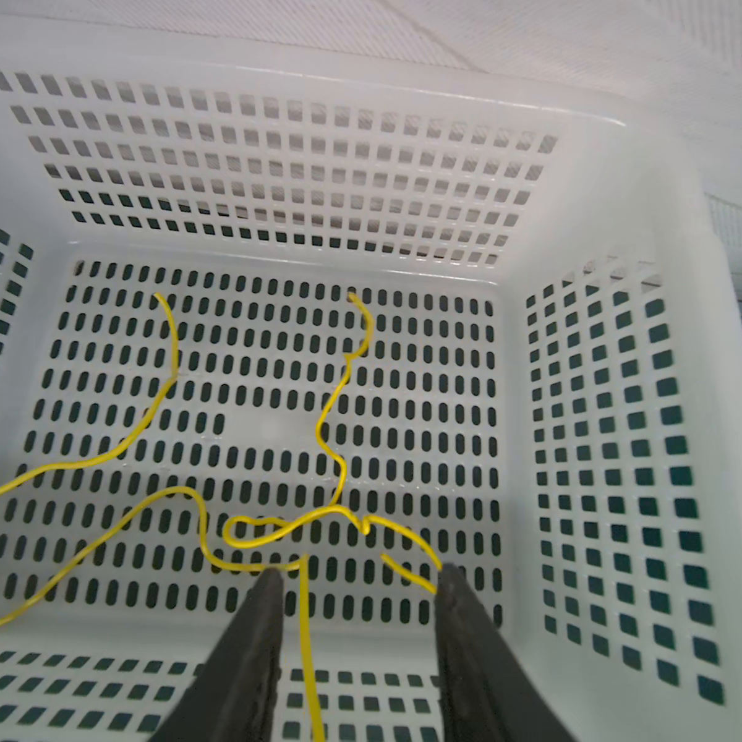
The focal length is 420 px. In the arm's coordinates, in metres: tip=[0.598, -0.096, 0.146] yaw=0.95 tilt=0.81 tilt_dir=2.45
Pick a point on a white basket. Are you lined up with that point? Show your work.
White basket: at (722, 451)
Where the gripper would land if lowered vertically: (339, 551)
Offset right in the image ≈ 0.123 m
Offset up in the image ≈ 0.034 m
Image right, in the arm's axes = (cos(yaw), sin(yaw)) = (cos(0.95), sin(0.95)) = (0.582, 0.813)
Image up, in the arm's axes = (-sin(yaw), cos(yaw)) = (-0.813, 0.582)
Move = offset right × image right + offset up × image up = 0.123 × (0.582, 0.813) + 0.034 × (-0.813, 0.582) = (0.044, 0.120) m
Goal = tip + move = (0.598, -0.096) + (0.044, 0.120) = (0.642, 0.024) m
Length of the move = √(0.044² + 0.120²) = 0.128 m
Lined up (within 0.02 m)? 0.128 ≥ 0.02, so no
